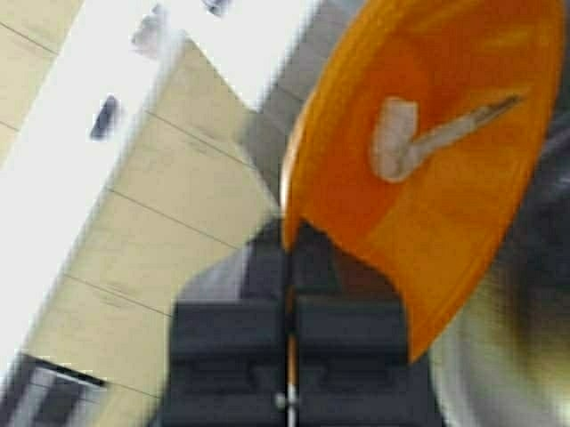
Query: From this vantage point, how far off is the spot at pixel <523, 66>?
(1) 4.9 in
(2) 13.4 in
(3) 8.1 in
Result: 3
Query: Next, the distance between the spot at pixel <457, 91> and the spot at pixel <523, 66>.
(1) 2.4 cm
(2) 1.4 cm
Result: 1
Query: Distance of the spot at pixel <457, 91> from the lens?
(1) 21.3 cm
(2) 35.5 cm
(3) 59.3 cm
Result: 1
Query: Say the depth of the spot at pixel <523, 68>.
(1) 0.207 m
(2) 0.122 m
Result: 1
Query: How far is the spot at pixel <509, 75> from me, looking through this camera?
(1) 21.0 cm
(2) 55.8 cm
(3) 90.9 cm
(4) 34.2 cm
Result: 1
